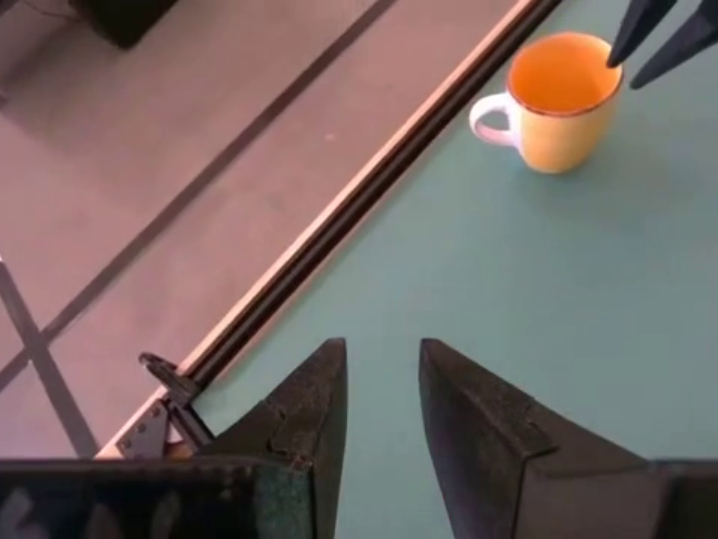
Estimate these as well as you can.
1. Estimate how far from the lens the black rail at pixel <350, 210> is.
19.9 inches
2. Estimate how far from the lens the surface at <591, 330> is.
15.9 inches
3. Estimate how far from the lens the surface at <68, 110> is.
90.4 inches
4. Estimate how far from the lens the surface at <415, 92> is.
66.5 inches
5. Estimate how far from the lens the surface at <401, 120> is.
65.1 inches
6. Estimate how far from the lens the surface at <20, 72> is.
100.9 inches
